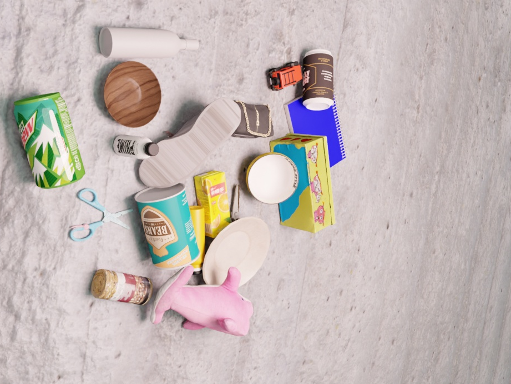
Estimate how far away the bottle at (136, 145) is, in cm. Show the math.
Edge pixels: (112, 144), (158, 150)
Physical size across the view ≈ 8.5 cm
Size in pixels = √((158 − 112)² + (150 − 144)²) = 46 px
Focal length ≈ 510 px
Distance from the camera = focal length × physical size / size in pixels = 510 × 8.5 / 46 = 94.2 cm
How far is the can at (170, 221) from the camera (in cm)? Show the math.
Edge pixels: (156, 187), (176, 268)
Physical size across the view ≈ 16.4 cm
Size in pixels = √((176 − 156)² + (268 − 187)²) = 83 px
Distance from the camera = focal length × physical size / size in pixels = 510 × 16.4 / 83 = 100.8 cm
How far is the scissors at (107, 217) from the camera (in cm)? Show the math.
Edge pixels: (69, 227), (128, 227)
Physical size across the view ≈ 11.1 cm
Size in pixels = 128 − 69 = 59 px
Distance from the camera = focal length × physical size / size in pixels = 510 × 11.1 / 59 = 95.9 cm
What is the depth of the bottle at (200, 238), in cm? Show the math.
Edge pixels: (196, 205), (199, 271)
Physical size across the view ≈ 14.0 cm
Size in pixels = √((199 − 196)² + (271 − 205)²) = 66 px
Distance from the camera = focal length × physical size / size in pixels = 510 × 14.0 / 66 = 108.2 cm
